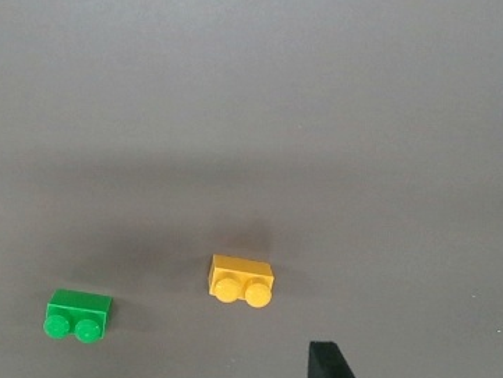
How far would my fingertips travel in a straight line to get to the green two-stud brick? Report lengths in cm. 42.2
Measured only along the gripper's pointing direction, how far away from the fingertips is the small orange-yellow two-stud plastic block? Report lengths in cm. 38.3
Does reaching the small orange-yellow two-stud plastic block mean moving the hand left or right? right
